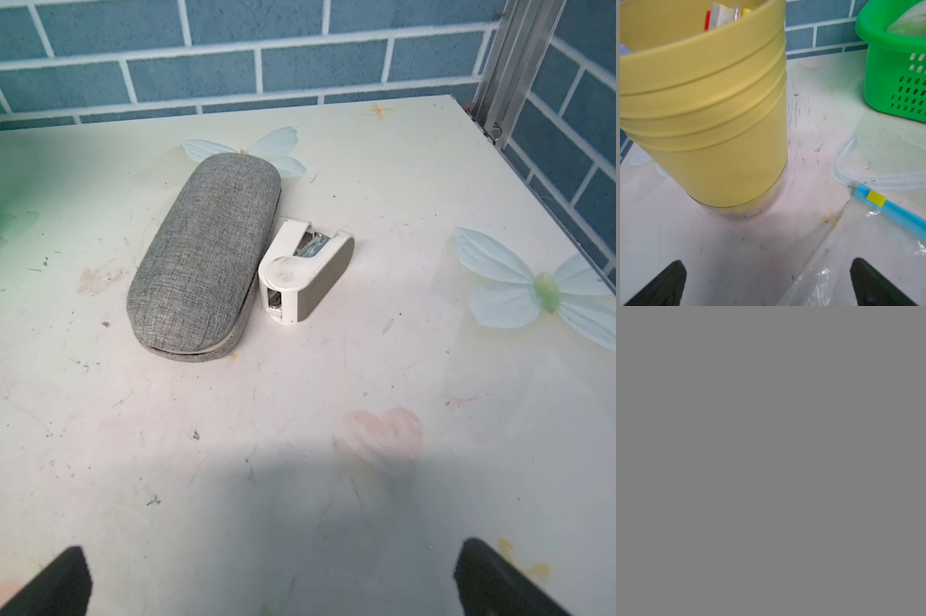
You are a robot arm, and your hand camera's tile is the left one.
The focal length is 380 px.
Measured in the wrist cam image, the grey fabric oblong case at (203, 257)'s vertical distance from the end effector's aim line is 0.04m up.
I need to move sideways to line up with the grey fabric oblong case at (203, 257), and the move is 0.03m to the left.
Looking down the gripper's axis, the fingertips are behind the grey fabric oblong case at (203, 257) by 0.13m.
Lining the jaws up with the small white stapler at (304, 268) requires a translation of 0.02m to the right and 0.03m up.
The along-axis distance from the fingertips to the small white stapler at (304, 268) works out to 0.14m.
